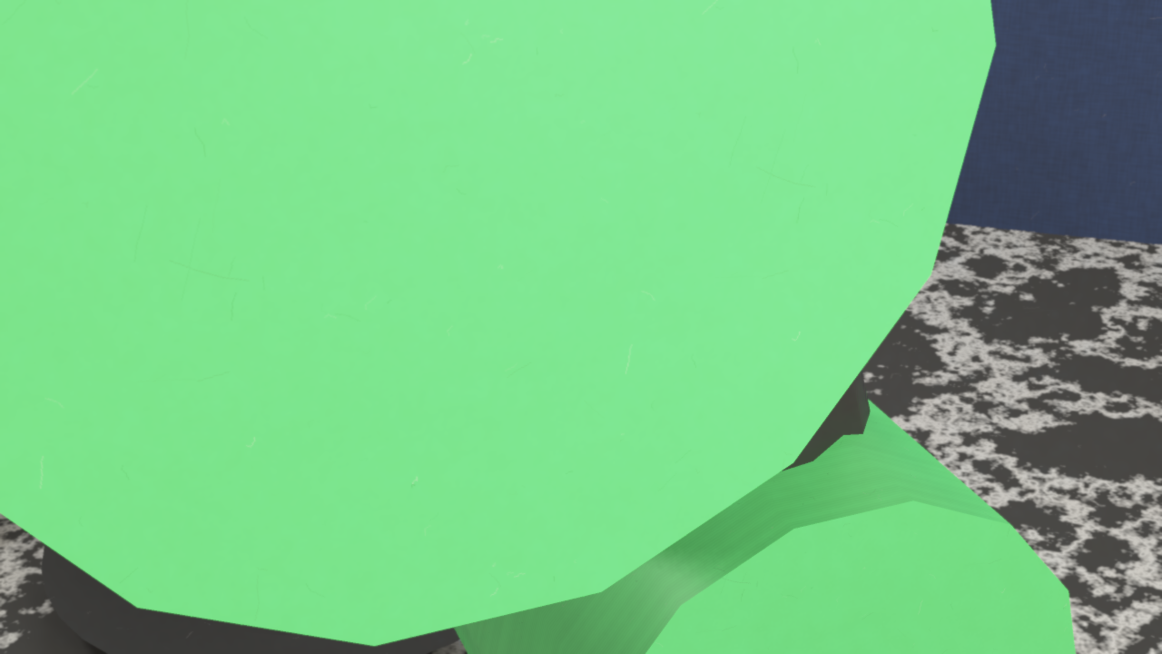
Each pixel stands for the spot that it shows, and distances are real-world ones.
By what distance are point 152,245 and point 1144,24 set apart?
42.81 inches

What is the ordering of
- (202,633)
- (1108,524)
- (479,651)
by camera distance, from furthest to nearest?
1. (1108,524)
2. (202,633)
3. (479,651)

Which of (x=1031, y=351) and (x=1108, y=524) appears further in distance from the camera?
(x=1031, y=351)

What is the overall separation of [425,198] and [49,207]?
31 mm

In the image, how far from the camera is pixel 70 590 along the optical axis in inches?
24.72

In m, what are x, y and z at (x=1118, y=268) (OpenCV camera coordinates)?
(0.279, -0.030, 0.889)

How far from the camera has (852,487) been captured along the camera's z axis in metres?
0.300

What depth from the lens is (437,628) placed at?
6.45 inches

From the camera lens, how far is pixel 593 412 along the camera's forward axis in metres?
0.160

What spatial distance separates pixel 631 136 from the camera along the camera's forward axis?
150mm

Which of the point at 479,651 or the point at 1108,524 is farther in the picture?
the point at 1108,524

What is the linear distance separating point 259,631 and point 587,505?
47.9 centimetres

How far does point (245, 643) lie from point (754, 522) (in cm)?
35.3

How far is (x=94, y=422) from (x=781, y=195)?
64 millimetres

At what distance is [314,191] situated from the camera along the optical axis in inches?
5.56

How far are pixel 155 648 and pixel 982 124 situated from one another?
2.548 feet

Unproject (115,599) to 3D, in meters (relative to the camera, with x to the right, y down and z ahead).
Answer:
(-0.170, 0.100, 0.627)

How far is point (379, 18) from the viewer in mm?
137

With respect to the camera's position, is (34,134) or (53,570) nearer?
(34,134)

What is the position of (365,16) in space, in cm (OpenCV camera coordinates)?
(-1.7, -2.5, 13.7)

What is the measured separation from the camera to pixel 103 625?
60.9 centimetres

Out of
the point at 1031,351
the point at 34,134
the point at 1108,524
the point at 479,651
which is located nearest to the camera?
the point at 34,134

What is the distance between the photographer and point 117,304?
0.456ft
